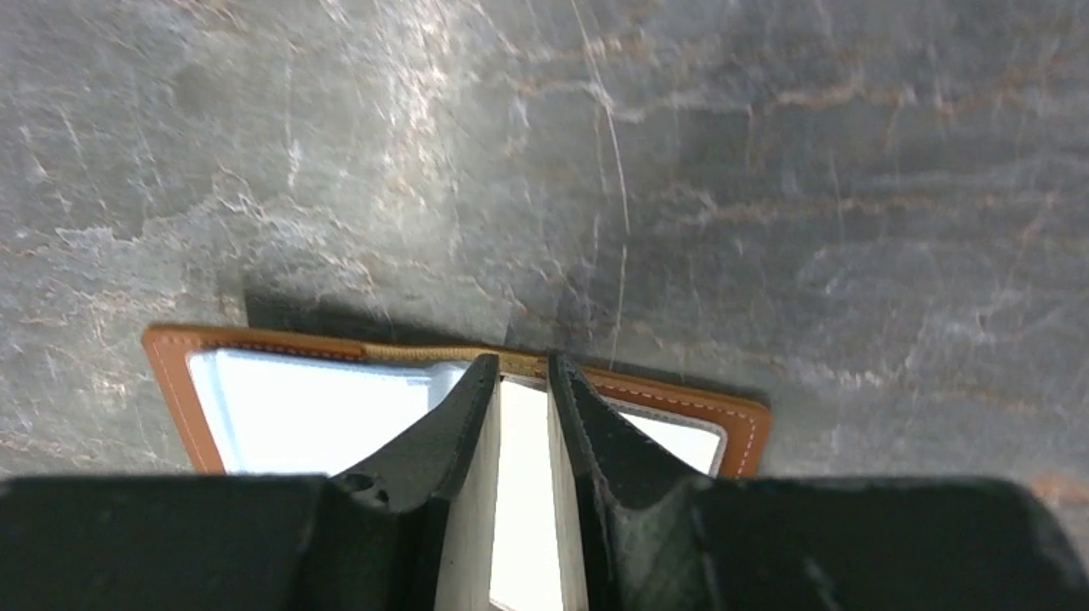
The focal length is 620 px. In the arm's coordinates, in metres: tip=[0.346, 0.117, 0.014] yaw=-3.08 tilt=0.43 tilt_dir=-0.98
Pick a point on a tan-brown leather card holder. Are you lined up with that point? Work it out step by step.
Tan-brown leather card holder: at (173, 341)
Spot straight below the gripper: (530, 353)
Error right in the picture ~ -0.106 m
Error up in the picture ~ -0.010 m
Picture right, in the arm's axes = (cos(yaw), sin(yaw)) = (cos(-3.08), sin(-3.08)) = (-0.998, -0.062)
Picture up, in the arm's axes = (-sin(yaw), cos(yaw)) = (0.062, -0.998)
Move = error right * picture right + error up * picture up = -0.106 * (-0.998, -0.062) + (-0.010) * (0.062, -0.998) = (0.105, 0.017) m
Goal = tip + move = (0.346, 0.117) + (0.105, 0.017) = (0.451, 0.134) m
Distance to move = sqrt(0.105**2 + 0.017**2) = 0.106 m
Lined up (within 0.02 m)? 0.106 >= 0.02, so no
